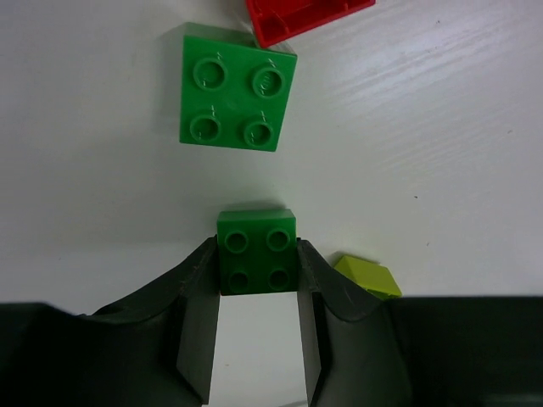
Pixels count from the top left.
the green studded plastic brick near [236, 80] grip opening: 1.2in.
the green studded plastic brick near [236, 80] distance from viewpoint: 3.8in.
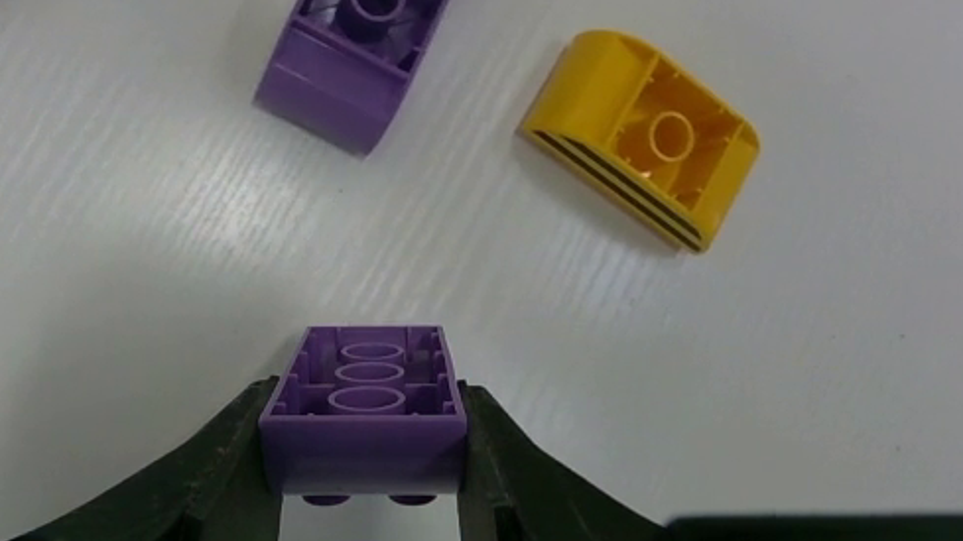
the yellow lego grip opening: 1.4in.
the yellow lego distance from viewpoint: 7.7in.
